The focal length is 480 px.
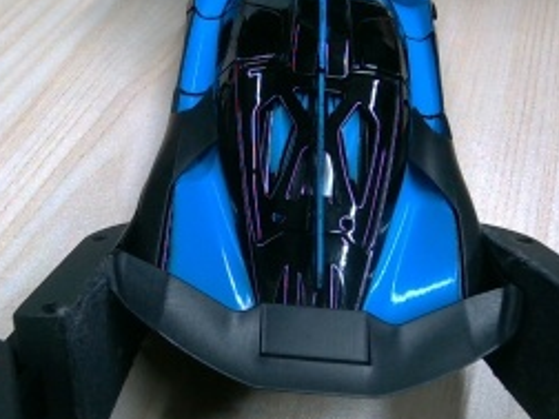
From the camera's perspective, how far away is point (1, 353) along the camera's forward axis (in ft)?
0.20

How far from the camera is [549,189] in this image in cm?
13.4

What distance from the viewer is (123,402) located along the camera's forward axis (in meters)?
0.10

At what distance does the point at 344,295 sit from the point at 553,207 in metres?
0.09

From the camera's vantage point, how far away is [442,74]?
0.500 ft

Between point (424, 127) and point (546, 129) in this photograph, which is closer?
point (424, 127)

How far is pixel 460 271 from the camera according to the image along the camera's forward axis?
0.256ft

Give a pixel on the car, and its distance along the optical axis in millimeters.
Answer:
[313,165], 82 millimeters

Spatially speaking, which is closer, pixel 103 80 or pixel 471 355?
pixel 471 355

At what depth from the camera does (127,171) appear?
0.412ft

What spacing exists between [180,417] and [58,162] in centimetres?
7.3

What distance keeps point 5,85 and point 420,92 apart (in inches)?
4.51

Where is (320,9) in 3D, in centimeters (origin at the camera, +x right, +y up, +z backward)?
(0.8, 3.8, -9.3)

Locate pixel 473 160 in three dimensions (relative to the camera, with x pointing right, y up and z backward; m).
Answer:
(0.054, 0.014, -0.137)

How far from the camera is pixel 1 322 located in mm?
104

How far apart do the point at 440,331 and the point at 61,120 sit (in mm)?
112

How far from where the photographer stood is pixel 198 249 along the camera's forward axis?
0.08 m

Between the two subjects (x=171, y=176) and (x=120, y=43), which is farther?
(x=120, y=43)
